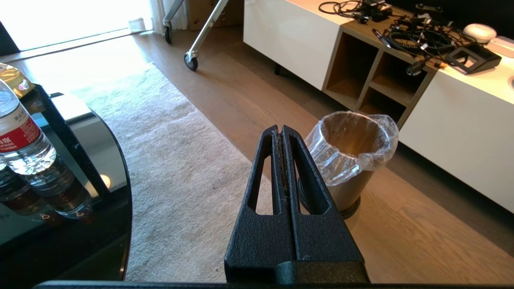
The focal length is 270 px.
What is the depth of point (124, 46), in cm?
163.6
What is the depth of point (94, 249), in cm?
35.9
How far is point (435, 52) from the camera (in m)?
0.828
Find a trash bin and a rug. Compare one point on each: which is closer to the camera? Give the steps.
Trash bin: at (352, 139), depth ≈ 85.1 cm
Rug: at (188, 165), depth ≈ 101.7 cm
Comparison: 85.1 < 101.7
Closer to the camera: trash bin
